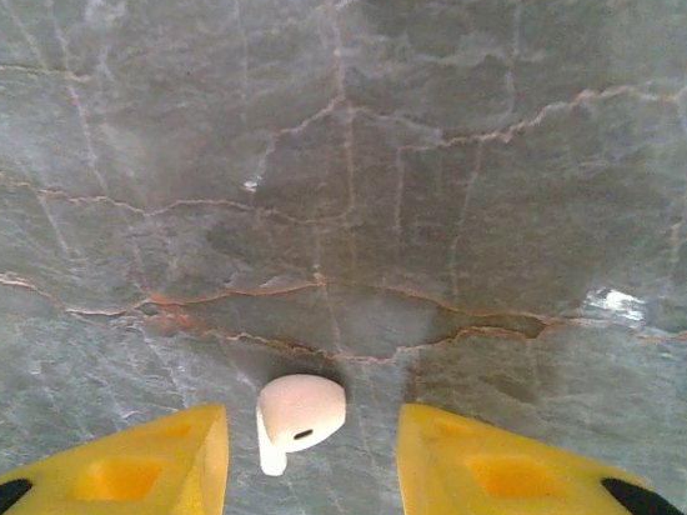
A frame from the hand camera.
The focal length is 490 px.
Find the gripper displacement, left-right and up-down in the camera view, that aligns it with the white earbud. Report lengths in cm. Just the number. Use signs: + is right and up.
[-0.3, 0.4]
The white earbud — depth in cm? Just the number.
9.2
